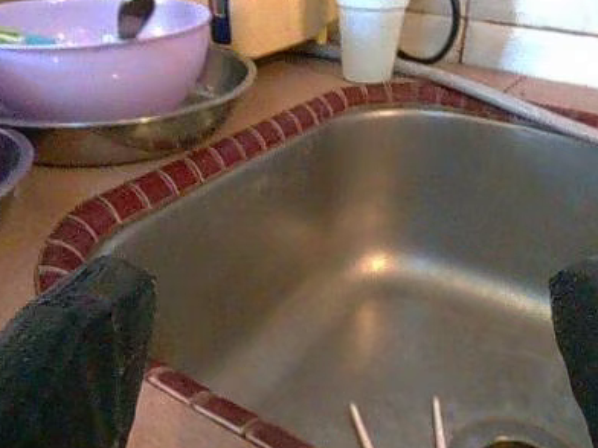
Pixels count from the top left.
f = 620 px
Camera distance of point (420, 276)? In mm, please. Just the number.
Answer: 480
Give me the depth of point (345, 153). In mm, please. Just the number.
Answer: 441
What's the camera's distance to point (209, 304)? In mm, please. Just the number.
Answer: 360
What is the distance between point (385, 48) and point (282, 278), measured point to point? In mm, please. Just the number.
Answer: 181
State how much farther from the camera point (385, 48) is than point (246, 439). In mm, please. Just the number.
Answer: 275
